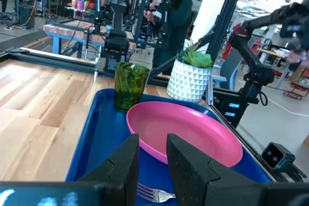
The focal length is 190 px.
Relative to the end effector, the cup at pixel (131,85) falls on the left.
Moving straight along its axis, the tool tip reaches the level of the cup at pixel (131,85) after 38 cm.
